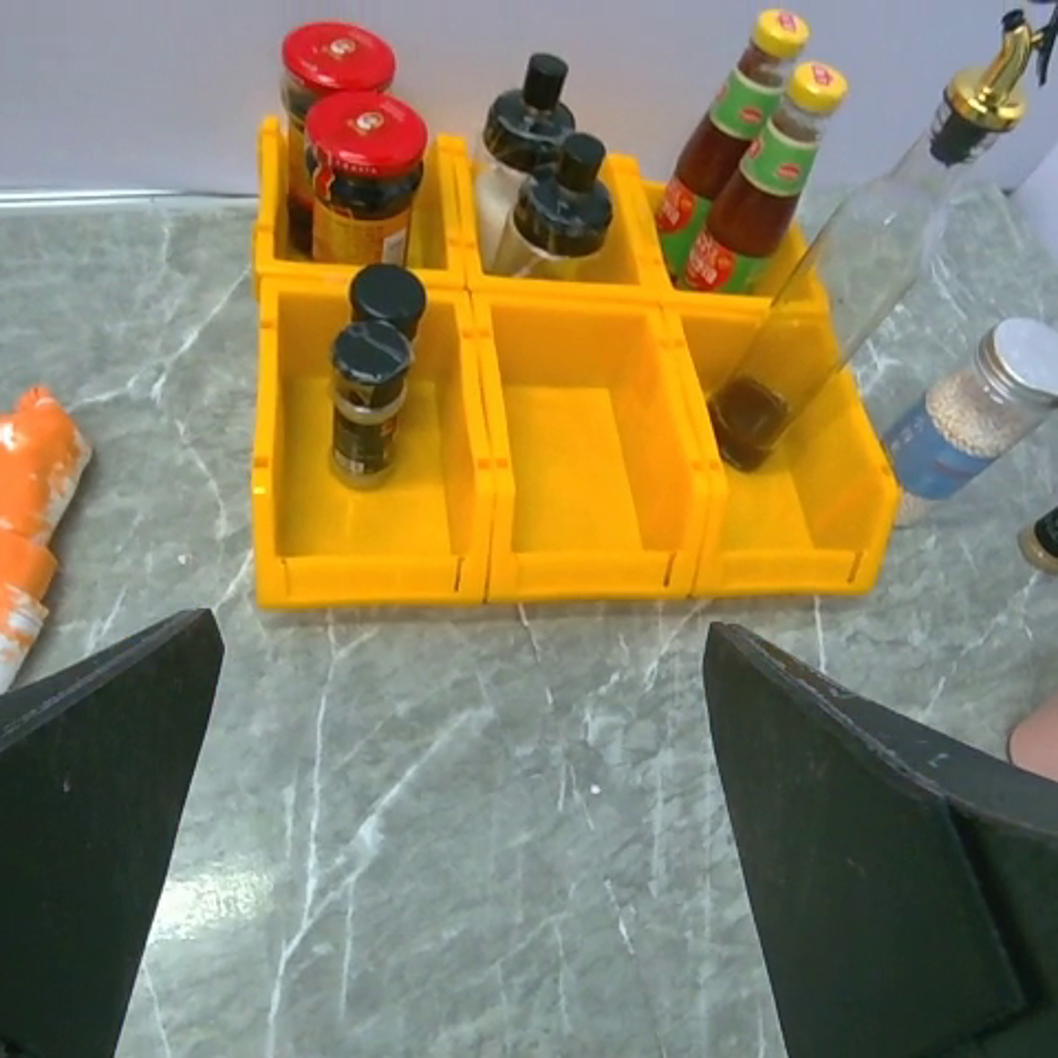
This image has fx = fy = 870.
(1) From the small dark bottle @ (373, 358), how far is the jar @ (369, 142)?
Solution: Roughly 12.6cm.
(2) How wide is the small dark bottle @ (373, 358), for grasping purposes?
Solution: Roughly 3.6cm.
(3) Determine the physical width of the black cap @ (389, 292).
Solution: Roughly 4.0cm.
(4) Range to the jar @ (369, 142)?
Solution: Roughly 46.0cm.
